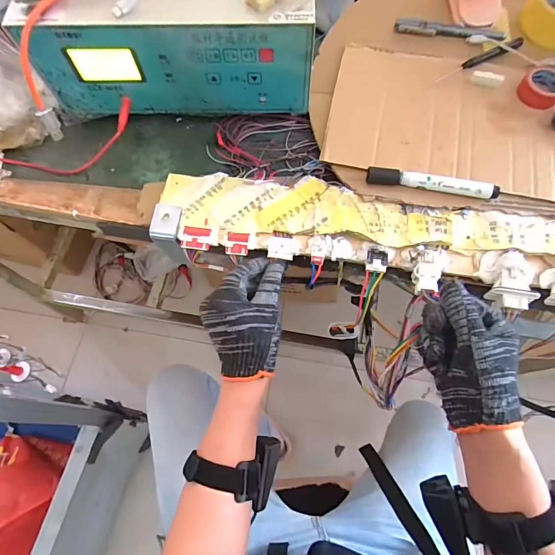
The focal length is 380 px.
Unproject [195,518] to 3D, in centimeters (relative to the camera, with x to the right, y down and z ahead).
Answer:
(-7.5, 22.0, 34.4)

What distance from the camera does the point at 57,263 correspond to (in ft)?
3.42

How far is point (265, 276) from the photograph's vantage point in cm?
39.7

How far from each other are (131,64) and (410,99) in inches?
13.07

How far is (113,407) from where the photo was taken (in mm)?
794

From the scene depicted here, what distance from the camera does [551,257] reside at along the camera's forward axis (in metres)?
0.39

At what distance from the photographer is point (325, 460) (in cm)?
105.8

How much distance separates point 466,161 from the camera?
43.5 centimetres

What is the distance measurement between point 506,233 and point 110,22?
46.1 centimetres

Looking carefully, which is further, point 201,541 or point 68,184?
point 68,184

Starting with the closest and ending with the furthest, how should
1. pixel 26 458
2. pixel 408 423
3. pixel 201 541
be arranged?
1. pixel 201 541
2. pixel 408 423
3. pixel 26 458

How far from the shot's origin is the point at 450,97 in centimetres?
47.0

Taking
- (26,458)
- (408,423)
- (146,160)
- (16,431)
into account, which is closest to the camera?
(146,160)

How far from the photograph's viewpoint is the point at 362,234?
40.5 cm

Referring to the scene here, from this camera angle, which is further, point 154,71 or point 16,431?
point 16,431

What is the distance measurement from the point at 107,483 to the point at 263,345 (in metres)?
0.73

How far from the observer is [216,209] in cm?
42.7

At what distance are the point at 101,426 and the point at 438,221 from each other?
71.5cm

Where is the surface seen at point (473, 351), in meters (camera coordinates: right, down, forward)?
(0.161, 0.061, 0.310)

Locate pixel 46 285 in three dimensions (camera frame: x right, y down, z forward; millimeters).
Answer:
(-619, 20, 1008)

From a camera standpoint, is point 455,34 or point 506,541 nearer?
point 506,541

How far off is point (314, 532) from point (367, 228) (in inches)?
15.84

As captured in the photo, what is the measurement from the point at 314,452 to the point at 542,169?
924 mm
